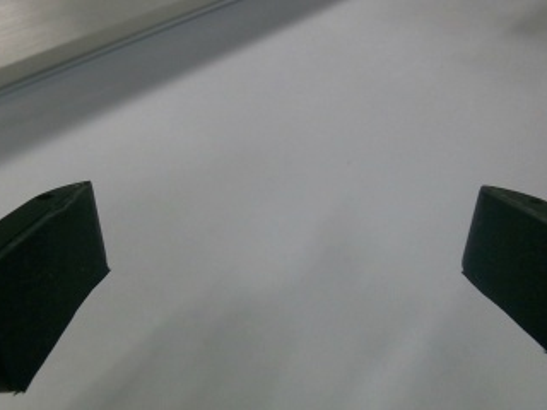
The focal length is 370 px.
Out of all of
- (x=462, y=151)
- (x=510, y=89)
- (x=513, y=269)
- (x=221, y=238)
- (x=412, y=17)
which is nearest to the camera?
(x=513, y=269)

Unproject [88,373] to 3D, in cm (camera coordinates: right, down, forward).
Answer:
(-5.9, 5.4, 11.6)

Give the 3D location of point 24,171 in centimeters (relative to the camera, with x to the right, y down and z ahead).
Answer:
(-11.1, -1.5, 16.0)

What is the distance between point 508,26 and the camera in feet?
0.95

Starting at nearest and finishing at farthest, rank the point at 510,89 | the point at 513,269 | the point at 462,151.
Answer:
the point at 513,269, the point at 462,151, the point at 510,89

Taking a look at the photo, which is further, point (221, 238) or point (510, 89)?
point (510, 89)

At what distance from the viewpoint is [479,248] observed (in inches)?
3.46

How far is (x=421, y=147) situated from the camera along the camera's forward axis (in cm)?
19.8

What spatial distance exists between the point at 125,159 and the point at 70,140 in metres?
0.03

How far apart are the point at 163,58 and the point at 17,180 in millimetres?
109

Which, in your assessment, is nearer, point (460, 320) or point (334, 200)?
point (460, 320)

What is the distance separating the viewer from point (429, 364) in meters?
0.13

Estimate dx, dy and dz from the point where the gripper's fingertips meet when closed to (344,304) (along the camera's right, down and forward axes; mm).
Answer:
(21, 36, 29)

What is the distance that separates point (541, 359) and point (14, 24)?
294mm

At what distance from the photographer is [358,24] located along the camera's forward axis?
0.27m

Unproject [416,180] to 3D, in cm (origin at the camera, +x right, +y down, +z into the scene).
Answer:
(6.9, -1.2, 18.4)

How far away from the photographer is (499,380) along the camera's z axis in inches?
5.16

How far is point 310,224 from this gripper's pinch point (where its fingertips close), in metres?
0.05

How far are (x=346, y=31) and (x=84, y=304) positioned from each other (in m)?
0.23

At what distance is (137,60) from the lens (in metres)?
0.21

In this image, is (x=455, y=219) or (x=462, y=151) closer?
(x=455, y=219)

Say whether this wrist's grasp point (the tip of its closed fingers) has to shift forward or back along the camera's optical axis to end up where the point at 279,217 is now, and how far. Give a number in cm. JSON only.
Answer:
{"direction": "forward", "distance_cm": 4.9}

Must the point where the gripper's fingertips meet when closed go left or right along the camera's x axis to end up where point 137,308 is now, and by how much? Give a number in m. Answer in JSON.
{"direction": "left", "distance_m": 0.054}

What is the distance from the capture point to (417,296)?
147 mm

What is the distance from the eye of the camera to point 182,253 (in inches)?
5.72

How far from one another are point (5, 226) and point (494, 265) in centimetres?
10.1

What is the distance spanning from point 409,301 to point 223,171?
9.7 cm
